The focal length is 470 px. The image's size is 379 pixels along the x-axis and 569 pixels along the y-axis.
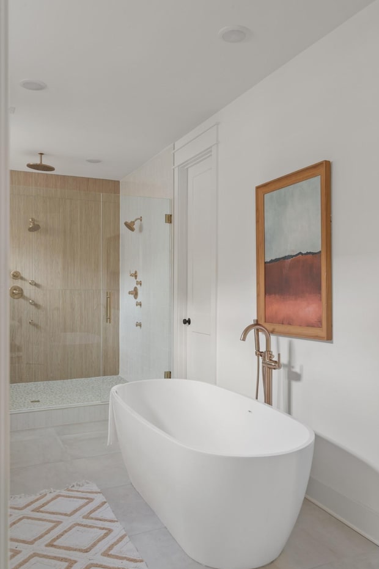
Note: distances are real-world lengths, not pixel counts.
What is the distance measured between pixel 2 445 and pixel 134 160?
4747 millimetres

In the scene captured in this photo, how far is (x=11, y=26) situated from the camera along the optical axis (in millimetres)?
2493

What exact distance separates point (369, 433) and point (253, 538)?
30.4 inches

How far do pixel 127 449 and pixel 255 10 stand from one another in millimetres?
2426

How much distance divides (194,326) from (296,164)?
1874 mm

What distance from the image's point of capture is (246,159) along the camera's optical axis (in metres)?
3.33

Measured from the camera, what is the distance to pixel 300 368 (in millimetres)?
2772

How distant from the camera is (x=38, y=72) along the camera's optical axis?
3.04m

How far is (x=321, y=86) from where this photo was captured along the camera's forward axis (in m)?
2.61

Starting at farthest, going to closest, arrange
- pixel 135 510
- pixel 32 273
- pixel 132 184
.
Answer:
pixel 132 184 → pixel 32 273 → pixel 135 510

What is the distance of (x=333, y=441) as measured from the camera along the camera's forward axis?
99.2 inches

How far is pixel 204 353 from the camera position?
13.3 ft

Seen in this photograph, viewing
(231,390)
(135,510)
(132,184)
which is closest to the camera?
(135,510)

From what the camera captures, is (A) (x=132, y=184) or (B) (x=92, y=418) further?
(A) (x=132, y=184)

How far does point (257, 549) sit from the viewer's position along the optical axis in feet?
6.47

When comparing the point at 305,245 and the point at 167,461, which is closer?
the point at 167,461

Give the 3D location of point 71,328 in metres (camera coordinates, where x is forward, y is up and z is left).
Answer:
(4.26, -0.40, 1.07)

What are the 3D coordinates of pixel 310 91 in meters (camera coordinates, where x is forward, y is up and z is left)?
(2.70, 1.11, -0.70)

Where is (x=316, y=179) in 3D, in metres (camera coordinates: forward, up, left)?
(2.62, 0.58, -0.71)

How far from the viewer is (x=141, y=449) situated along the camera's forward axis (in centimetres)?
241

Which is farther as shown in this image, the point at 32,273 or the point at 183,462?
the point at 32,273

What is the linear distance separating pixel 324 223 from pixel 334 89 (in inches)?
28.3

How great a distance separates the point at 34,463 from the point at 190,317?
178 centimetres
